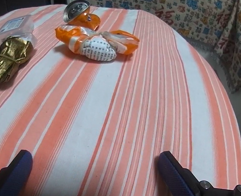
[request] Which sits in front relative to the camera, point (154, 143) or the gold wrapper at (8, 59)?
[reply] Point (154, 143)
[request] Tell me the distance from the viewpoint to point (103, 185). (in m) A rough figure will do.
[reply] 0.09 metres
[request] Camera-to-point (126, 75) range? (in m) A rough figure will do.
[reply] 0.17 metres
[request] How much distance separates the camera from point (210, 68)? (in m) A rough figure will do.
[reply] 0.22 metres
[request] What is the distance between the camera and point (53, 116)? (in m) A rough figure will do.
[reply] 0.12 metres
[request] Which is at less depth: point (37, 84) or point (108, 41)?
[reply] Point (37, 84)
